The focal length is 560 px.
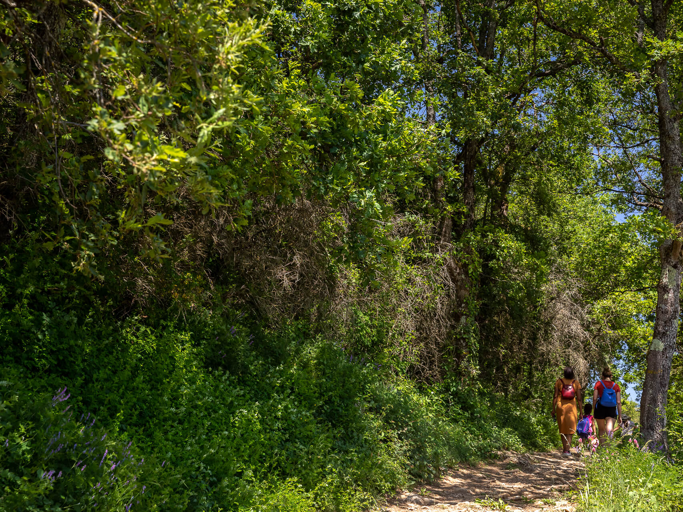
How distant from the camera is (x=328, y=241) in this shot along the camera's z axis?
898 cm

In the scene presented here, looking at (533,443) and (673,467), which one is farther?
(533,443)

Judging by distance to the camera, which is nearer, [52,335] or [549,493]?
[52,335]

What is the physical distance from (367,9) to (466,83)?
17.9 feet

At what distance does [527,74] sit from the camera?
44.3ft

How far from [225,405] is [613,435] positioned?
22.4 feet

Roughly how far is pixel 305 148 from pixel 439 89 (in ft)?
25.6

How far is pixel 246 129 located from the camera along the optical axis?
502 centimetres

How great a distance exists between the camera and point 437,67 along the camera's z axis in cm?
1267

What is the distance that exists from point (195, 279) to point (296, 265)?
225 cm

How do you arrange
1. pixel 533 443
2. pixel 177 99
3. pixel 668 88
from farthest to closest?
1. pixel 533 443
2. pixel 668 88
3. pixel 177 99

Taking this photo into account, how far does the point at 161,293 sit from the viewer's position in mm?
6652

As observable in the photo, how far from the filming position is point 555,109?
517 inches

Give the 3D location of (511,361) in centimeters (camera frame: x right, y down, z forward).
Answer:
(495, 307, 1624)

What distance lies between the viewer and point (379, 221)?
6913mm

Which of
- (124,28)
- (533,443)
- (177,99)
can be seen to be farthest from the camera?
(533,443)

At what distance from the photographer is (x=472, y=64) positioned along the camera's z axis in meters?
12.9

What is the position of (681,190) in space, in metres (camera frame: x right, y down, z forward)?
(8.54, -1.65, 14.05)

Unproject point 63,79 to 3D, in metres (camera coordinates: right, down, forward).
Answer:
(-2.44, -1.56, 4.93)

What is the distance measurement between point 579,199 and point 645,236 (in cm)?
1164

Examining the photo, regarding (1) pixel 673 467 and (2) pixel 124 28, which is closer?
(2) pixel 124 28

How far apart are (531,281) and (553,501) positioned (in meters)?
8.20

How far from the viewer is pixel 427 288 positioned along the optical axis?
477 inches
